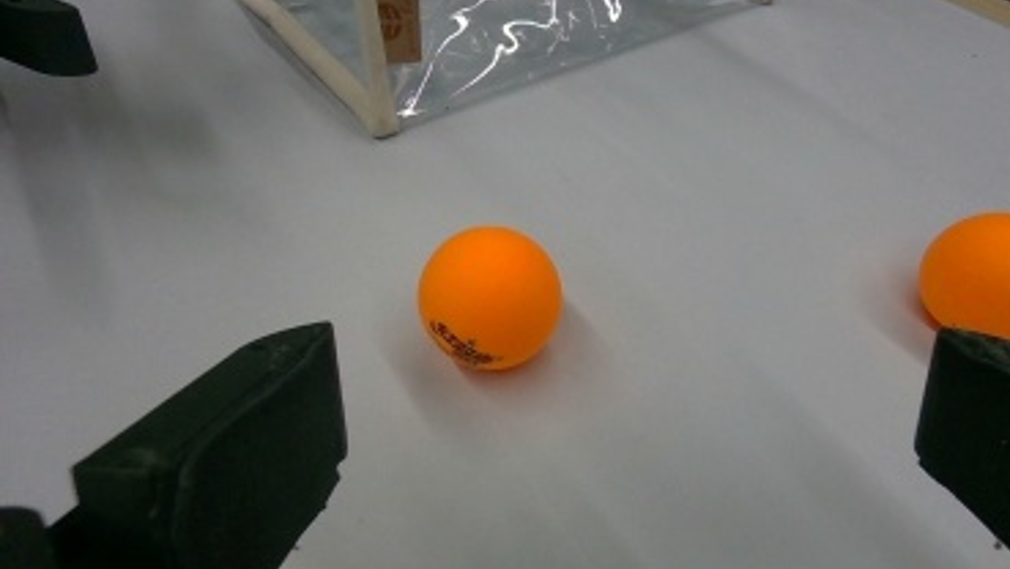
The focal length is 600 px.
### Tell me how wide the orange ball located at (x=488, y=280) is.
0.038 metres.

